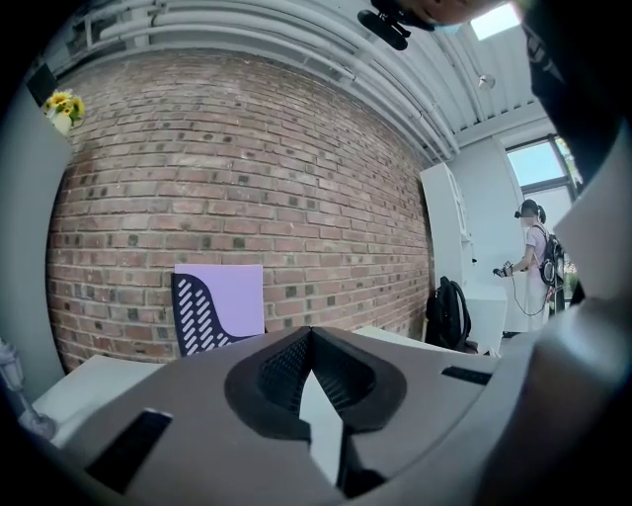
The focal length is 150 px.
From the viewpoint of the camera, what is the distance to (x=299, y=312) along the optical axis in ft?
1.804

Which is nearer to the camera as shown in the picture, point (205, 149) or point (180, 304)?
point (180, 304)

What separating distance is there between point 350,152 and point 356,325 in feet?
3.202

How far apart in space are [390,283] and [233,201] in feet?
3.017

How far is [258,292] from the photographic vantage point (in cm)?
40.8

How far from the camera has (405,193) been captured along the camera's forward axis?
1.088 m

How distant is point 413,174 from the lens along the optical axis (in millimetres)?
1261

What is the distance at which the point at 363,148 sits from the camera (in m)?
0.867

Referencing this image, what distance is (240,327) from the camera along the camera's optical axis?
1.204 feet

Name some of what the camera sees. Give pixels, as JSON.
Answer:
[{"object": "person", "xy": [533, 247]}]

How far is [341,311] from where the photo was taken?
2.126 feet

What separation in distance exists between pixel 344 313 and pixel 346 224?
42.2 cm

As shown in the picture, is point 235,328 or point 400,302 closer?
point 235,328

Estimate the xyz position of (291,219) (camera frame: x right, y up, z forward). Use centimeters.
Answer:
(-9.1, 13.0, 56.7)

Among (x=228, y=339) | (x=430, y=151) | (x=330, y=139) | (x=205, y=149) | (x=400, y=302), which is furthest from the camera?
(x=430, y=151)

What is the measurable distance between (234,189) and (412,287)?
125.3cm

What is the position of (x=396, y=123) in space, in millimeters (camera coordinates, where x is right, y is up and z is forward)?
(938, 1509, 1267)

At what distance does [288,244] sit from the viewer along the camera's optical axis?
552mm
